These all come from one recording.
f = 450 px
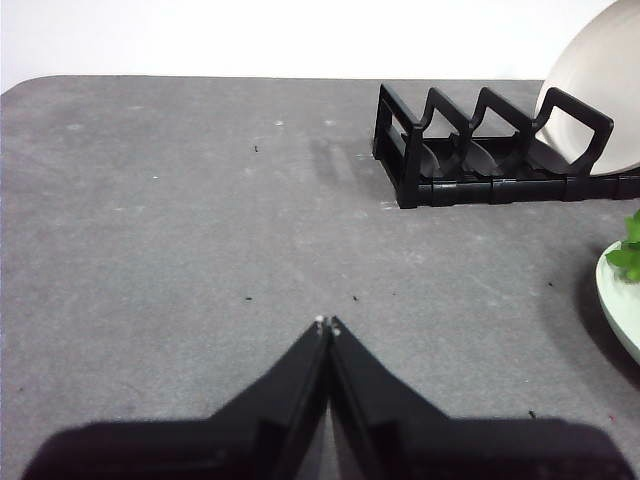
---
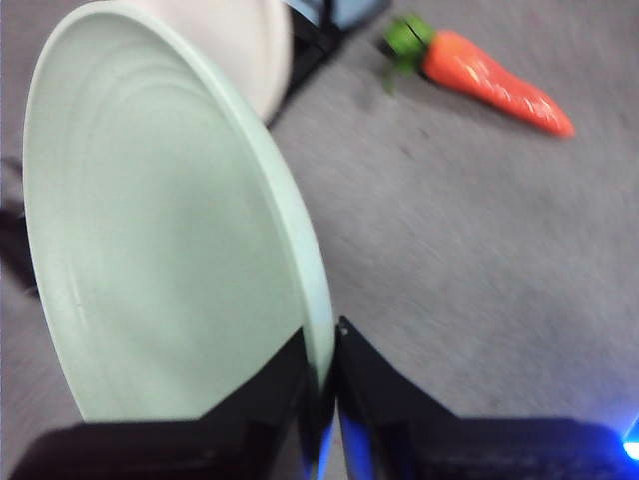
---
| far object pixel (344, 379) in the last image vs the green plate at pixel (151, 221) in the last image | the green plate at pixel (151, 221) in the last image |
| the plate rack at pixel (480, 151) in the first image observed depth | 18.1 inches |
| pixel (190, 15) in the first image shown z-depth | 26.0 inches |
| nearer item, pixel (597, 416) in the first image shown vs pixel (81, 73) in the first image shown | pixel (597, 416) in the first image shown |
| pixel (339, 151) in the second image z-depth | 16.2 inches |
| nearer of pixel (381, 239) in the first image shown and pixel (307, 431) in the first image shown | pixel (307, 431) in the first image shown |
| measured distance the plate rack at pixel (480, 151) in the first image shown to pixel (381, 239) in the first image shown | 6.6 inches |
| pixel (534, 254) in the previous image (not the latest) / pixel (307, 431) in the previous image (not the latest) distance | 12.5 inches |
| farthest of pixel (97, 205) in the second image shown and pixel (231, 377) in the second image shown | pixel (97, 205) in the second image shown |
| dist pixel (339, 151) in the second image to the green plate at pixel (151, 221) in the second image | 10.0 inches |
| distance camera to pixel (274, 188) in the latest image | 3.8 inches |
